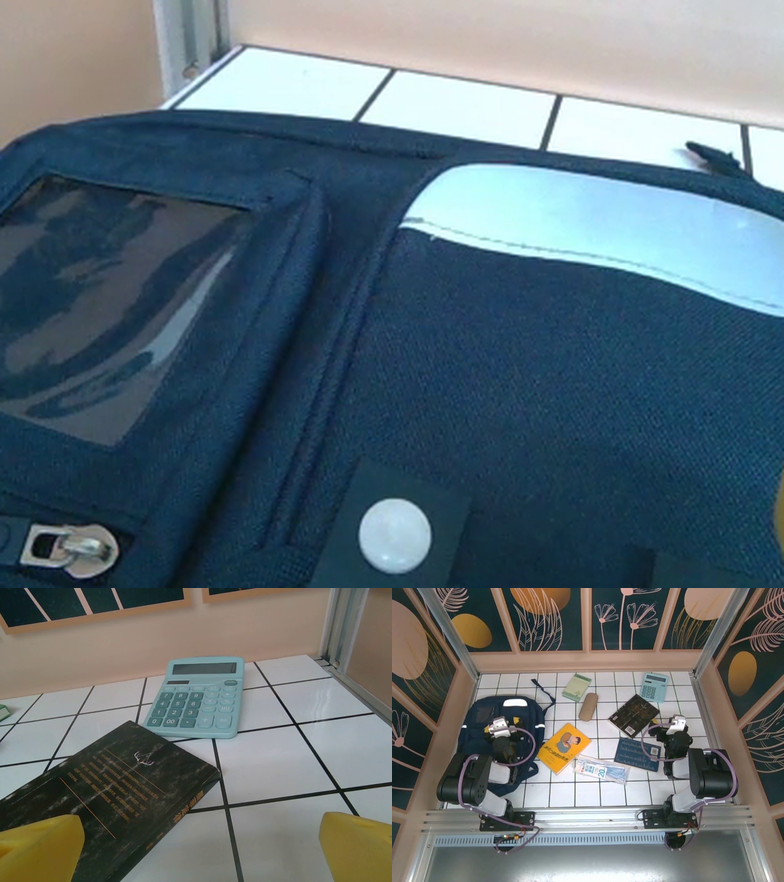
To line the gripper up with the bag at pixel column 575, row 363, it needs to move 47 mm right.
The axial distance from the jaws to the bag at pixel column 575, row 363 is 83 mm.
